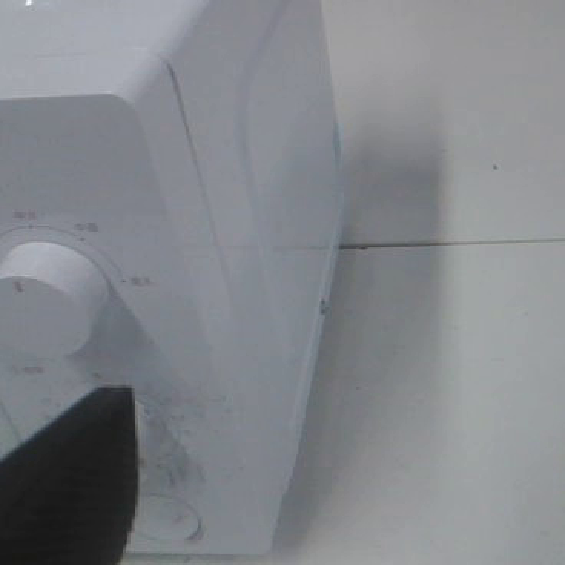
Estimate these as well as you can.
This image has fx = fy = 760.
For the fingers to line up with the round button at (40, 304), the hand should shift 9.9 centimeters left.
The forward distance from the fingertips along the gripper's pointing direction to the round button at (40, 304) is 12.6 centimeters.
